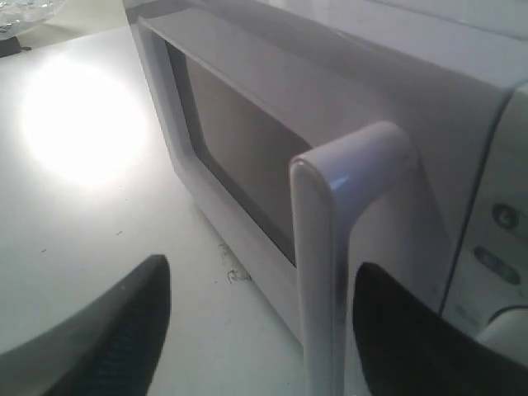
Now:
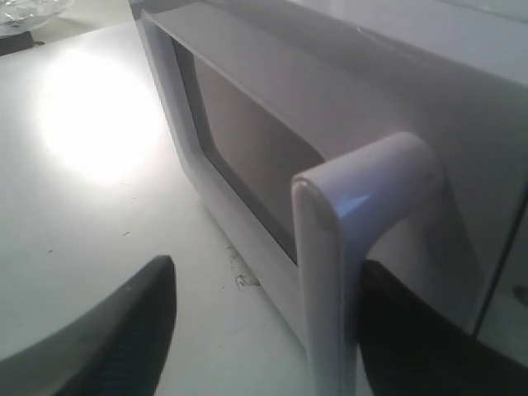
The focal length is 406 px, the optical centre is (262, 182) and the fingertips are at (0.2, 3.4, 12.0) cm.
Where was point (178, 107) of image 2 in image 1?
[171, 110]
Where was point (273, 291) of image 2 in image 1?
[264, 285]
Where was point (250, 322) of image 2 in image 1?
[241, 315]
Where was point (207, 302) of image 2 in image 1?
[200, 296]
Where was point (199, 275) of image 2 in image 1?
[192, 272]
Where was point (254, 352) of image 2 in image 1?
[245, 341]
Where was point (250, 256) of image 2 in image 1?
[242, 252]
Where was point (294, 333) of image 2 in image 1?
[286, 325]
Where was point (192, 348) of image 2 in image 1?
[187, 340]
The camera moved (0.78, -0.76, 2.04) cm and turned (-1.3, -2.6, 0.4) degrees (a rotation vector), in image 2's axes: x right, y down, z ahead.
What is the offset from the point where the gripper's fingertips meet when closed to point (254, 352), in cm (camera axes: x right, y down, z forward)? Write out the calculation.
In image 1: (245, 341)
Lens distortion: small
With the camera's turn undone = (245, 341) rotated by (1.3, 2.6, -0.4) degrees = (265, 330)
Shift in y = 330 − 352 = -22 px
Pixels from centre = 330 − 182 = 148 px
Depth = (focal length × move down − pixels from centre × move ahead) / shift = (406 × (-0.76) − 148 × 2.04) / (-22) = (-308.56 − 301.92) / (-22) = -610.48 / (-22) = 27.7 cm
Right of the camera = (x − centre x) × depth / focal length = (254 − 262) × 27.7 / 406 = -0.5 cm
Down from the camera = (y − centre y) × depth / focal length = (352 − 182) × 27.7 / 406 = 11.6 cm
Offset = (right, down, depth) − fingertips = (-0.5, 11.6, 27.7) − (0.2, 3.4, 12.0) = (-0.7, 8.2, 15.7) cm
Between the fingers? no
